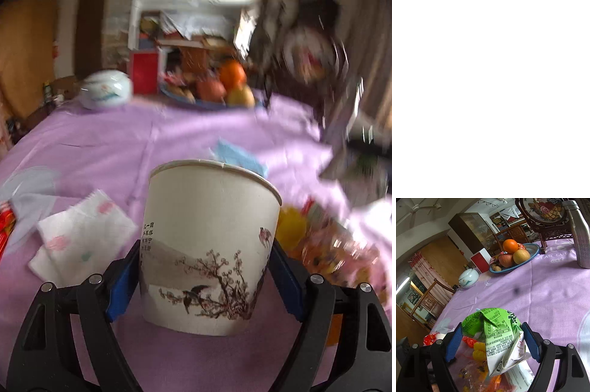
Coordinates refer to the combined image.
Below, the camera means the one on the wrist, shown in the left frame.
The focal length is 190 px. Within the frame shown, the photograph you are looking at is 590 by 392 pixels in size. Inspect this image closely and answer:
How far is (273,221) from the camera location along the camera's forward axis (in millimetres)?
98

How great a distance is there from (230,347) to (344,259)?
0.11m

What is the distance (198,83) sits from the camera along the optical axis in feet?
1.39

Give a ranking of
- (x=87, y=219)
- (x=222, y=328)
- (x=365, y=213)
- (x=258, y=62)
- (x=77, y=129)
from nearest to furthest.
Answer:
(x=222, y=328) → (x=87, y=219) → (x=365, y=213) → (x=77, y=129) → (x=258, y=62)

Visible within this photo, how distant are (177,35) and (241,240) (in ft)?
17.63

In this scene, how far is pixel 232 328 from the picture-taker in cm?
7.2

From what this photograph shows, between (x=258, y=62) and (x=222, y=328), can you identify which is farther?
(x=258, y=62)

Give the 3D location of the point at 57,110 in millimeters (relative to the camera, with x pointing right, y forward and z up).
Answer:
(-388, 365, 230)

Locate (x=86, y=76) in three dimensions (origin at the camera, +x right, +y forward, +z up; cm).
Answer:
(-135.7, 161.5, 143.2)

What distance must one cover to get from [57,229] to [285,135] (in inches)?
17.76

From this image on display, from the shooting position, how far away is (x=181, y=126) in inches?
12.94

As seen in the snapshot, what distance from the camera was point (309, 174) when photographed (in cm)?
27.8

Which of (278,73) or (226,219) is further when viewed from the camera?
(278,73)

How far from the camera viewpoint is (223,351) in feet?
0.33

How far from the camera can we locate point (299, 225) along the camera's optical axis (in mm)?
150

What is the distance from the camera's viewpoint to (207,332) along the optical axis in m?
0.07

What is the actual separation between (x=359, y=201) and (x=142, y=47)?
5.49 m

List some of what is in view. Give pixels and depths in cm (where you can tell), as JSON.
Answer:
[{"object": "blue face mask", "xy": [236, 157], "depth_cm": 21.6}, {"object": "flowered napkin", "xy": [82, 234], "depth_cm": 15.4}, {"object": "purple tablecloth", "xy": [134, 145], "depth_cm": 27.2}, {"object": "paper cup", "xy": [210, 241], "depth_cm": 7.9}, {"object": "white lidded jar", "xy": [107, 89], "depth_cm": 34.2}, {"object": "clear printed bag", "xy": [336, 256]}]
